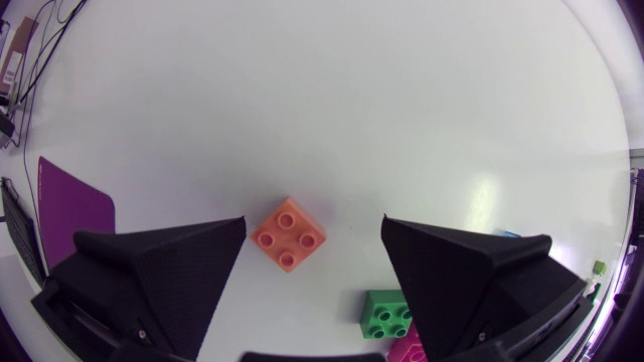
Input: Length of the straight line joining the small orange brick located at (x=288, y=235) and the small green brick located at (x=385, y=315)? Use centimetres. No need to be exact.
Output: approx. 8 cm
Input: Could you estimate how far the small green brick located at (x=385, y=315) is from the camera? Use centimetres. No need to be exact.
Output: approx. 12 cm
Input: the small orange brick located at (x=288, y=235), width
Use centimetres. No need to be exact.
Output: approx. 3 cm
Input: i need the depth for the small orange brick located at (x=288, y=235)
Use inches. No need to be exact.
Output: approx. 5 in
